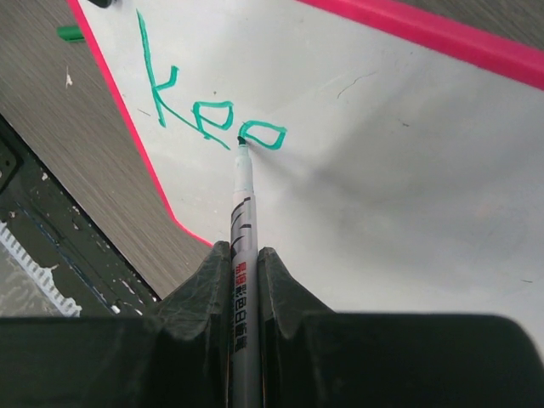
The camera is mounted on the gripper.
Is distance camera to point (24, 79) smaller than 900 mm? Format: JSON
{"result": true}

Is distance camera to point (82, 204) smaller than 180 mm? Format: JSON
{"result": false}

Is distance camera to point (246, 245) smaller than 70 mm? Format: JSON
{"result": false}

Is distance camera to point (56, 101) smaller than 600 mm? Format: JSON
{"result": true}

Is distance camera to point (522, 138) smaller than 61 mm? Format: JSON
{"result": false}

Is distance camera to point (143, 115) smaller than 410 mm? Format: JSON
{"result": true}

